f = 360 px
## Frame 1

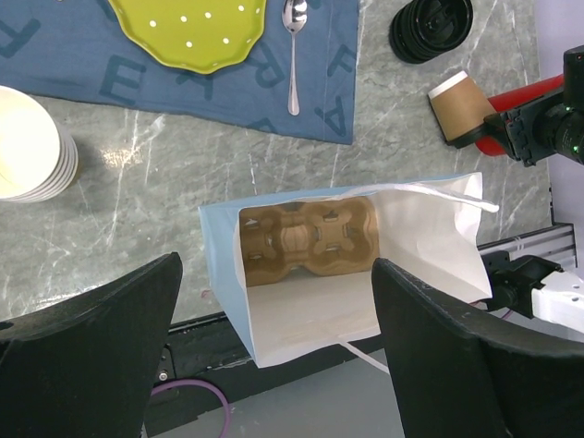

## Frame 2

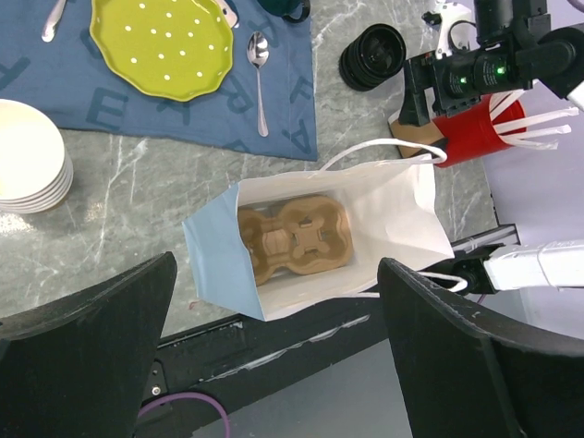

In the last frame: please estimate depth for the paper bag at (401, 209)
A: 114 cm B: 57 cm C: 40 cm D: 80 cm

C

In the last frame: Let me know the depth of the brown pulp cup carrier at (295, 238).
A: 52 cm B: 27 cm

A

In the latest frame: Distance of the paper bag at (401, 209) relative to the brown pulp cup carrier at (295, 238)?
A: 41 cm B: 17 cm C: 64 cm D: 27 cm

B

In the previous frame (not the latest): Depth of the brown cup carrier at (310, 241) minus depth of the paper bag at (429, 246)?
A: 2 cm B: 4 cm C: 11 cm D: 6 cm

C

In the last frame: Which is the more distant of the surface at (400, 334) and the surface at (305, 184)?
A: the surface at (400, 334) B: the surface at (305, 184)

B

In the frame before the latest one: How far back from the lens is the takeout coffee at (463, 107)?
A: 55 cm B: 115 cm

A

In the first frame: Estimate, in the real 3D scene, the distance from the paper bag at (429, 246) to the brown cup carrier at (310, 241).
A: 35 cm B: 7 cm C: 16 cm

C

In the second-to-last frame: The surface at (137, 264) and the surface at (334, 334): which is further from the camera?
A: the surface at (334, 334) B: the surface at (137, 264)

B

